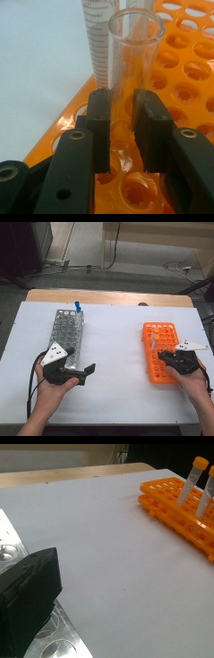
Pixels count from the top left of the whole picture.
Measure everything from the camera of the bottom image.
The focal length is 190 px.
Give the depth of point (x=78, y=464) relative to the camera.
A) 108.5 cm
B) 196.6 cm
B
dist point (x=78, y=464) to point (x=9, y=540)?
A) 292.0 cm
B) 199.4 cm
B
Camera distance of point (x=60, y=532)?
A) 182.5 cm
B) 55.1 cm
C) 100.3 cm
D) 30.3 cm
D
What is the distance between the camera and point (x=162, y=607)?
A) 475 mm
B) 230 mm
B
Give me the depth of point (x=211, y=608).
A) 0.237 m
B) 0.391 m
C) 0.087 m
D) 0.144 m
A
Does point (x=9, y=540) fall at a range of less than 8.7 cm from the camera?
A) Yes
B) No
B
